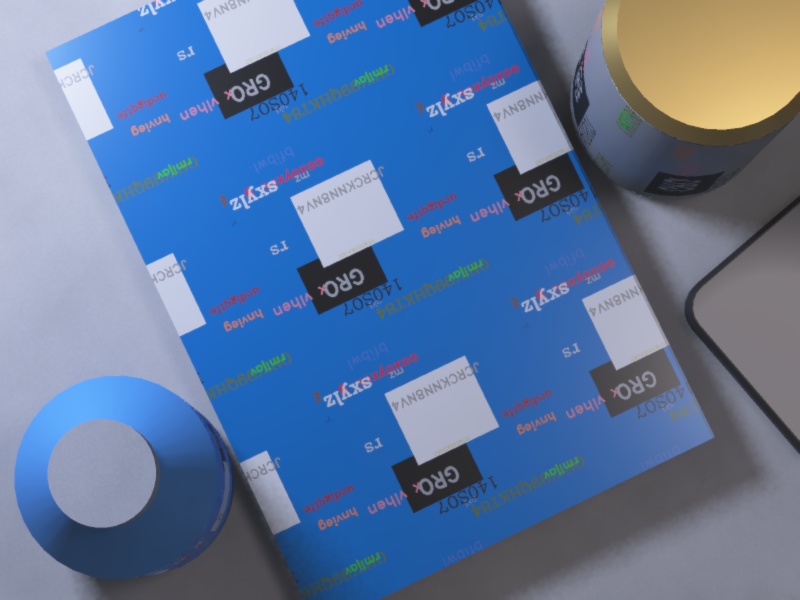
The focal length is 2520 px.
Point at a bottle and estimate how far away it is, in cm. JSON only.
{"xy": [123, 479], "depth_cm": 69.8}
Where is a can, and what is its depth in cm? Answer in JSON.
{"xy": [685, 90], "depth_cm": 71.6}
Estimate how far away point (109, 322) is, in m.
0.830
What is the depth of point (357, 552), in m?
0.805
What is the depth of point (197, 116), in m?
0.818
